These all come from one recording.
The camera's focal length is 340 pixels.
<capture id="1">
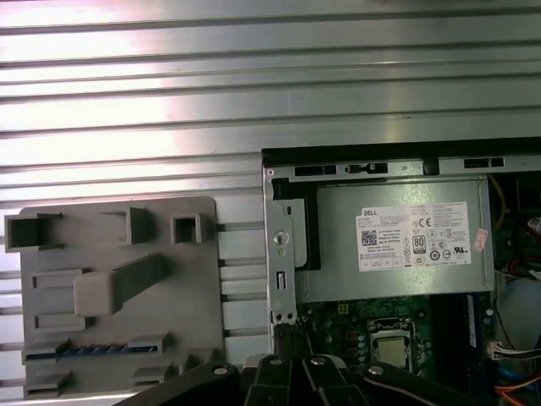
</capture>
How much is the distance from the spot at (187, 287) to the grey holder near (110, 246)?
9.8cm
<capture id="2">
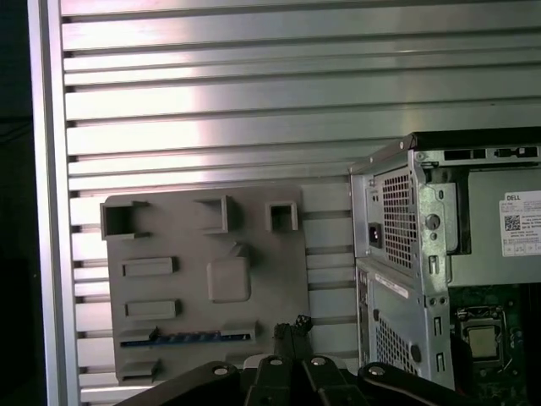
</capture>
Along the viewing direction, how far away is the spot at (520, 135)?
20.9cm
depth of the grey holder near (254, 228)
37.2cm
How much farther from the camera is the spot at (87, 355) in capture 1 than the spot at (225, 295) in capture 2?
12.5cm
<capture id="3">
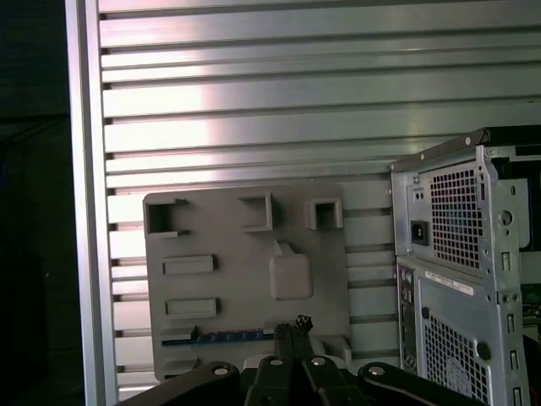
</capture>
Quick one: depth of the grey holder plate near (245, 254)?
36.7cm
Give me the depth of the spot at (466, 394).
24.2cm
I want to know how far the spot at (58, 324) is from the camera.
117.9cm
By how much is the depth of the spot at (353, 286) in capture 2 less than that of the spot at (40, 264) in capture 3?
80.7cm
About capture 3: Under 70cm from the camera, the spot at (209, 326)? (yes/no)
Yes
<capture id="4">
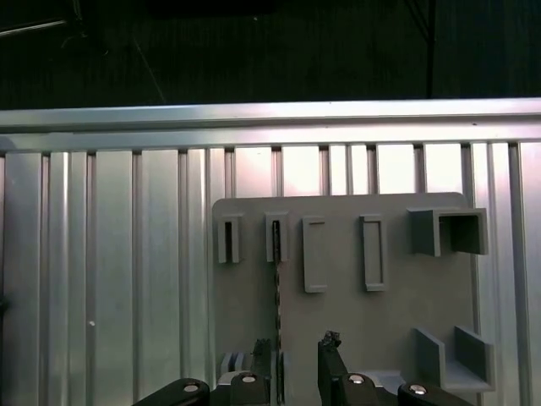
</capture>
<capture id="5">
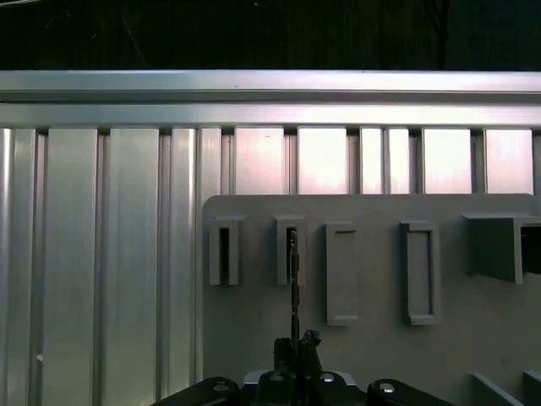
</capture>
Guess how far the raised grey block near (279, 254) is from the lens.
19.1cm
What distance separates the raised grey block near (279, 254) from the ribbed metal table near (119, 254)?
10.0cm
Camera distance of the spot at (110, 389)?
20.5cm
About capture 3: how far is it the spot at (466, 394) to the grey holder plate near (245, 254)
22.8cm
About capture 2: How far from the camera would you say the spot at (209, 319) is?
36.9cm
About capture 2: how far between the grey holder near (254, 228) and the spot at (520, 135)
24.9cm
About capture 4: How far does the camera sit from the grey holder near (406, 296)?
26.8cm
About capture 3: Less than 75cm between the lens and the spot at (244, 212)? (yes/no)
Yes
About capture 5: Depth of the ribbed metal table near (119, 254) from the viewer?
20.7cm
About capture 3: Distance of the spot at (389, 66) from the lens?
37.8cm
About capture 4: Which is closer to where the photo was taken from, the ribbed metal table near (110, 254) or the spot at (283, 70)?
The ribbed metal table near (110, 254)
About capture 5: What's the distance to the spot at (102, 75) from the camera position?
20.9cm
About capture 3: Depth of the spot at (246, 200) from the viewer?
36.7cm
